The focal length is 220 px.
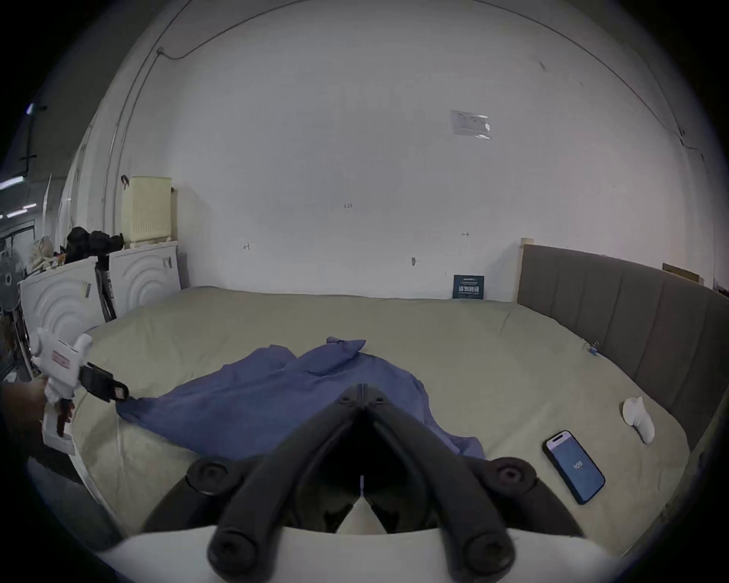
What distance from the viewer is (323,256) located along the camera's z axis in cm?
112.8

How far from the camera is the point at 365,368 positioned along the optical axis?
0.44m

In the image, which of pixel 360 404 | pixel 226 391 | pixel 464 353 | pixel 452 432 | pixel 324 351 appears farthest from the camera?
pixel 464 353

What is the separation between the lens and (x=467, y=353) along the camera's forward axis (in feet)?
1.71

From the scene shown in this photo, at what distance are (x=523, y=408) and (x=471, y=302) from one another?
71.6 cm

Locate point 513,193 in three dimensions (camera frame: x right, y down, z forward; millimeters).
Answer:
(810, -537, 914)

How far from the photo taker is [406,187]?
3.266ft

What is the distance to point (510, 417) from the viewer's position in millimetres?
291

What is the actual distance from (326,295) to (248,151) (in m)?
1.03

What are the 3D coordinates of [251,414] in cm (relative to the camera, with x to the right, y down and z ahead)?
(-18.3, 19.8, 28.2)

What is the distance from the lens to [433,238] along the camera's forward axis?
1.04 m

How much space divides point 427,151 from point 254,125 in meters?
1.07

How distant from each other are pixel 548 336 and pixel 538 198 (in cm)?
86.4

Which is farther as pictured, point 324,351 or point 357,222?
point 357,222

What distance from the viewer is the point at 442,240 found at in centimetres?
103.7

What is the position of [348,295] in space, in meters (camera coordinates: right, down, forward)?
(-0.085, 0.016, 1.118)

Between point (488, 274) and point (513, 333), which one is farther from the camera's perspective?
point (488, 274)

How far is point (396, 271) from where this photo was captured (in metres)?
1.10

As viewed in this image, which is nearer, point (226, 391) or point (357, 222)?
point (226, 391)

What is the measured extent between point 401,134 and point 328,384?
1162 mm

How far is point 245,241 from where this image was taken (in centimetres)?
116.7

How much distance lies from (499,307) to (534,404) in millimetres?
648

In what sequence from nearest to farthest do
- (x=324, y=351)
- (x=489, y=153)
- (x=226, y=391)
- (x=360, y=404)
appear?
(x=360, y=404) → (x=226, y=391) → (x=324, y=351) → (x=489, y=153)
